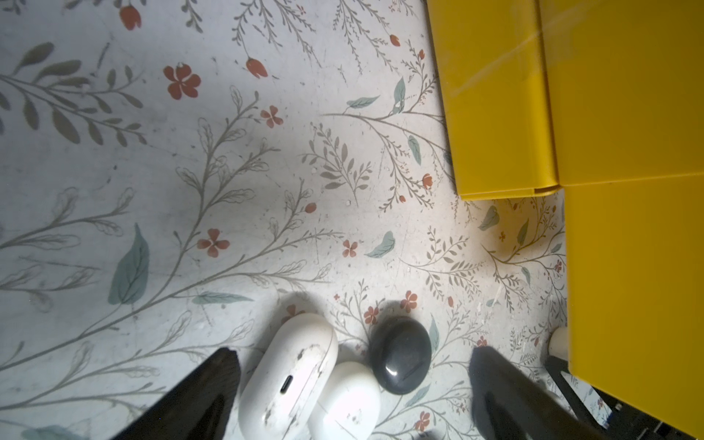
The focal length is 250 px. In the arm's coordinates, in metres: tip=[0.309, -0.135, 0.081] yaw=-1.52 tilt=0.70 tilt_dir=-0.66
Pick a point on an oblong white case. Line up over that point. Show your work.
Oblong white case: pixel (289, 373)
Where the gripper would land: (307, 318)
Offset right in the picture: about -0.011 m
Offset up in the picture: about -0.023 m
Picture right, in the arm's axes = (cos(yaw), sin(yaw)) = (cos(-1.52), sin(-1.52)) = (0.051, -0.999)
Picture up, in the arm's axes = (-sin(yaw), cos(yaw)) = (0.999, 0.051)
Move = offset right * picture right + offset up * picture up = -0.011 * (0.051, -0.999) + (-0.023) * (0.999, 0.051) = (-0.024, 0.010) m
New position = tip + move = (0.309, -0.135) + (-0.024, 0.010) = (0.285, -0.125) m
Distance to move = sqrt((-0.024)^2 + 0.010^2) = 0.026 m
Lined up before moving (within 0.02 m)? 0.026 >= 0.02, so no
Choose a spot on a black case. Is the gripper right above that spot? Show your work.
Black case: pixel (399, 354)
Where the gripper would land: (307, 318)
Offset right in the picture: about 0.064 m
Offset up in the picture: about -0.032 m
Picture right, in the arm's axes = (cos(yaw), sin(yaw)) = (cos(-1.52), sin(-1.52)) = (0.051, -0.999)
Picture up, in the arm's axes = (-sin(yaw), cos(yaw)) = (0.999, 0.051)
Move = offset right * picture right + offset up * picture up = 0.064 * (0.051, -0.999) + (-0.032) * (0.999, 0.051) = (-0.029, -0.066) m
New position = tip + move = (0.309, -0.135) + (-0.029, -0.066) = (0.280, -0.201) m
Distance to move = sqrt((-0.029)^2 + (-0.066)^2) = 0.072 m
Lined up (within 0.02 m)? 0.072 >= 0.02, so no
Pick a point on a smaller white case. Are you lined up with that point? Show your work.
Smaller white case: pixel (347, 400)
Where the gripper would land: (307, 318)
Offset right in the picture: about 0.025 m
Offset up in the picture: about -0.049 m
Picture right, in the arm's axes = (cos(yaw), sin(yaw)) = (cos(-1.52), sin(-1.52)) = (0.051, -0.999)
Picture up, in the arm's axes = (-sin(yaw), cos(yaw)) = (0.999, 0.051)
Move = offset right * picture right + offset up * picture up = 0.025 * (0.051, -0.999) + (-0.049) * (0.999, 0.051) = (-0.048, -0.027) m
New position = tip + move = (0.309, -0.135) + (-0.048, -0.027) = (0.261, -0.162) m
Distance to move = sqrt((-0.048)^2 + (-0.027)^2) = 0.055 m
Lined up (within 0.02 m)? 0.055 >= 0.02, so no
